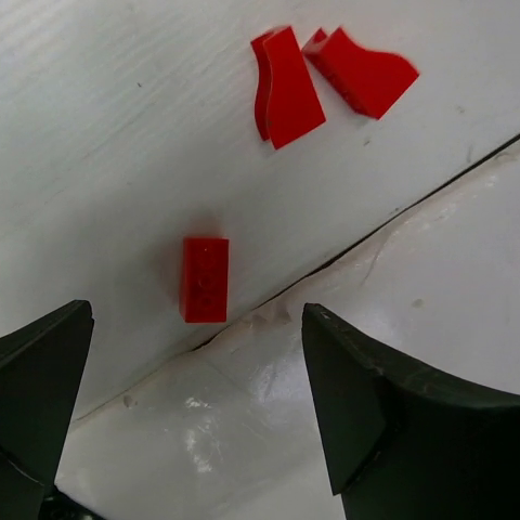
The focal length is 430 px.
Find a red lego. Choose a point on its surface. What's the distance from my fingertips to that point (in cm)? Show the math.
Where the fingertips would meet: pixel (194, 312), depth ≈ 14.9 cm
Red lego: pixel (371, 78), depth ≈ 13.5 cm
Forward = object depth − fingertip depth = 13.5 − 14.9 = -1.4 cm
Right of the fingertips ≈ 5.7 cm
Down from the fingertips ≈ -7.6 cm
Total distance = √(forward² + right² + down²) = √((-1.4)² + 5.7² + (-7.6)²) = 9.6 cm
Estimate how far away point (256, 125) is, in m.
0.15
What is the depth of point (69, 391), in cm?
12.9
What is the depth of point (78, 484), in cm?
21.3
